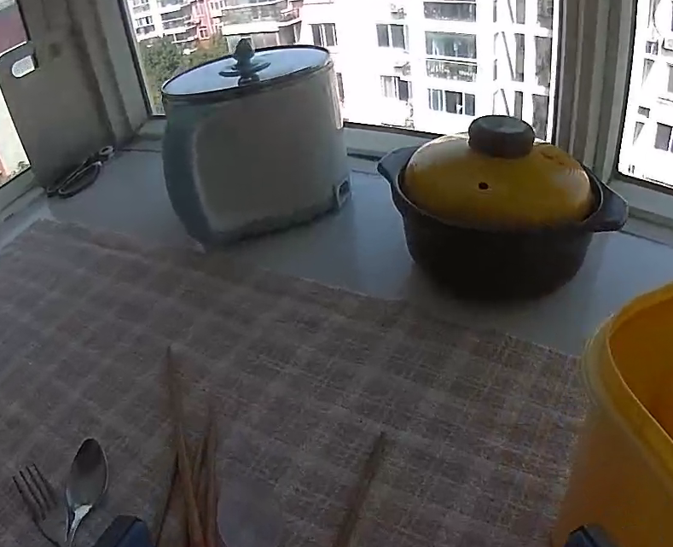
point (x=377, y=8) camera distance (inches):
21
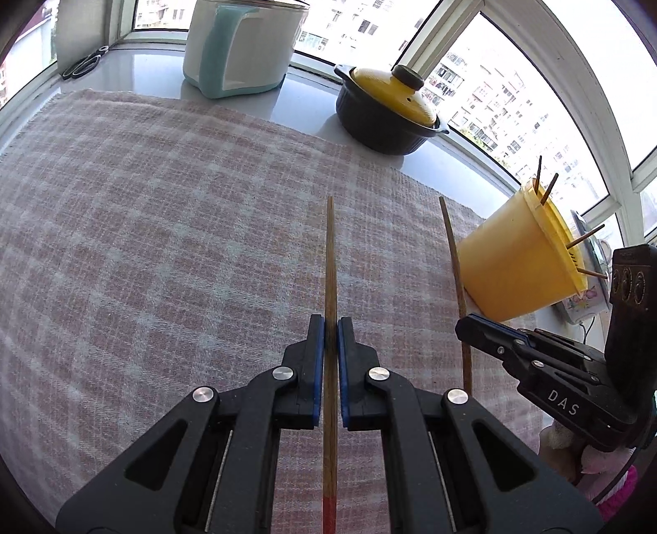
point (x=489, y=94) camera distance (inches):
15
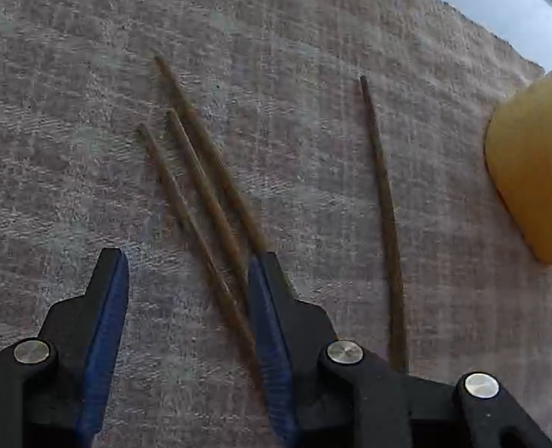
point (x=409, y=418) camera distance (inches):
3
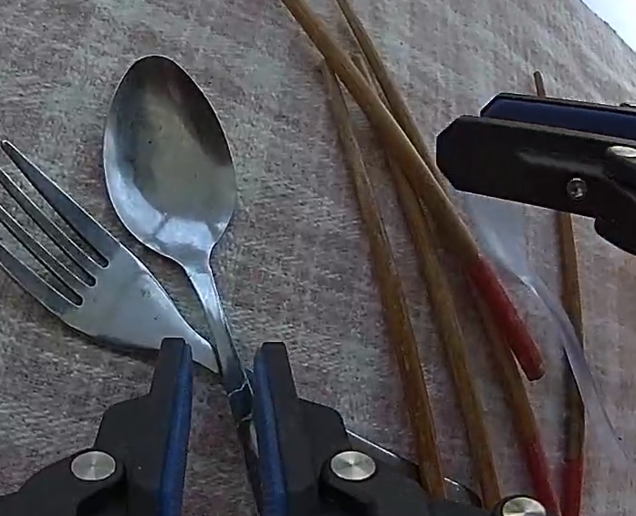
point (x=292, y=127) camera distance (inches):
7
